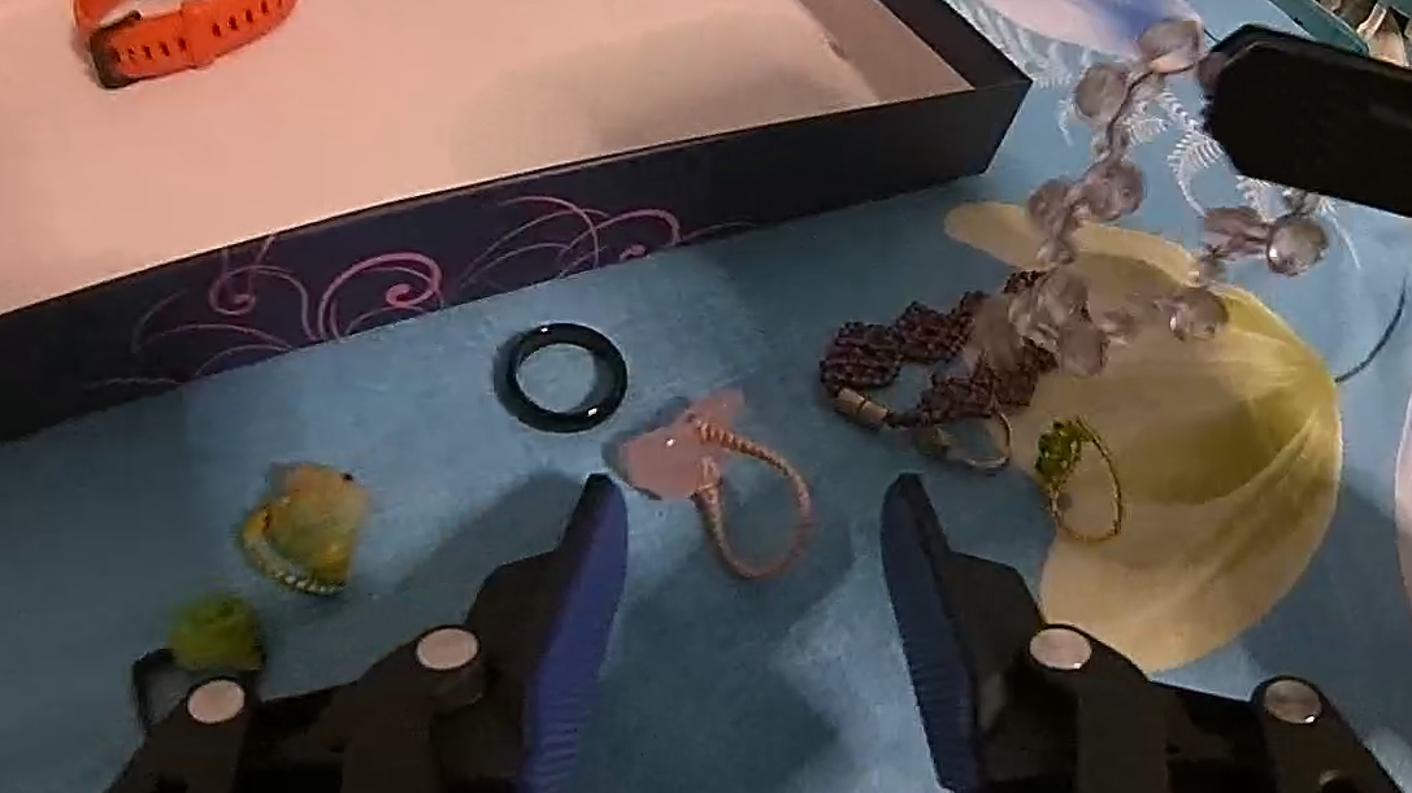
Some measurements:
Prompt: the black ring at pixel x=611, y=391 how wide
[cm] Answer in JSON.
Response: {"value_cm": 2.4}

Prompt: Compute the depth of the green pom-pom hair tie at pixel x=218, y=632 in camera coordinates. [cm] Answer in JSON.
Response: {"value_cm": 9.1}

